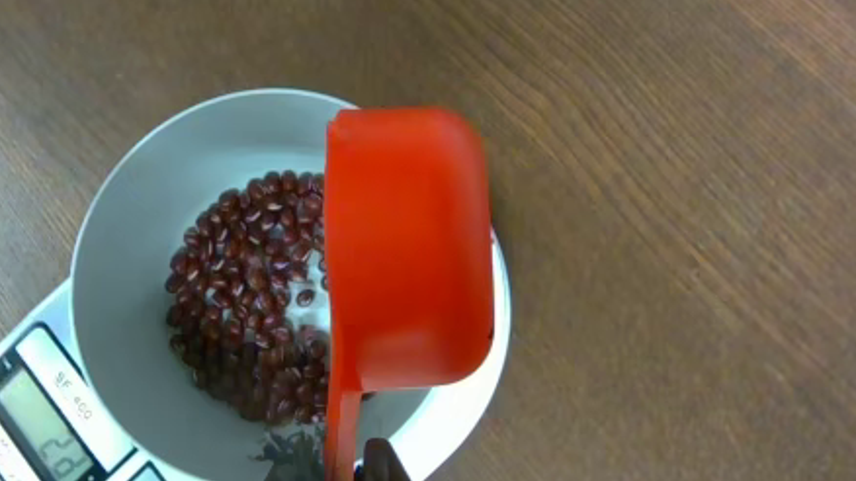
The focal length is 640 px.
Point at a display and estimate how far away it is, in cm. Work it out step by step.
Pixel: (45, 431)
Edge pixels: (10, 379), (78, 477)
Size in the image = √((78 − 10)² + (477 − 379)²) = 119 px
Physical size ≈ 4.9 cm
Depth = focal length × physical size ÷ size in the image = 640 × 4.9 ÷ 119 = 26.4 cm
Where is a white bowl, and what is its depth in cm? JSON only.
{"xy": [245, 133], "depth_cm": 21.6}
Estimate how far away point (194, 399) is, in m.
0.221
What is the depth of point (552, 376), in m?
0.256
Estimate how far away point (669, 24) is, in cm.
28.1
